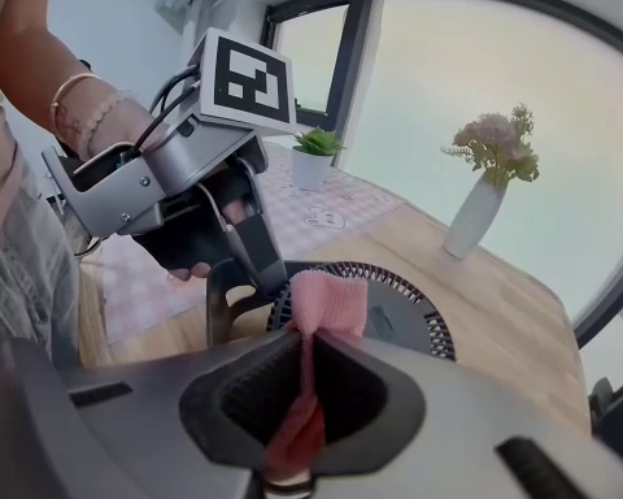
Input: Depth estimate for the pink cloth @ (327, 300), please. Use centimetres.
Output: 11 cm
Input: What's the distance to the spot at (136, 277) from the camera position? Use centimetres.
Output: 20 cm
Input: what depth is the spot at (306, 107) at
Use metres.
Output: 1.19 m
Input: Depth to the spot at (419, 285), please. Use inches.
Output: 12 in
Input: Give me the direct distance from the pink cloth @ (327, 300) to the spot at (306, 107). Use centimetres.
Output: 150 cm
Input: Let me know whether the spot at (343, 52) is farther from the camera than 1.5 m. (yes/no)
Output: no
